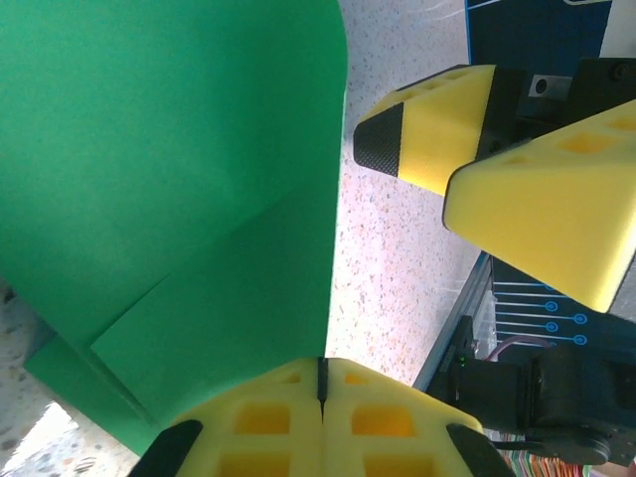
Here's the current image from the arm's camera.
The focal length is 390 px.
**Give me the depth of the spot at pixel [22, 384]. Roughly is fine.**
Roughly 9 cm.

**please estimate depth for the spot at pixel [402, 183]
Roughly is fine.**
Roughly 29 cm.

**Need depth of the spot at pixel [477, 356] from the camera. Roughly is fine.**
Roughly 52 cm.

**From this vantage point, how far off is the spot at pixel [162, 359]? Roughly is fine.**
Roughly 11 cm.

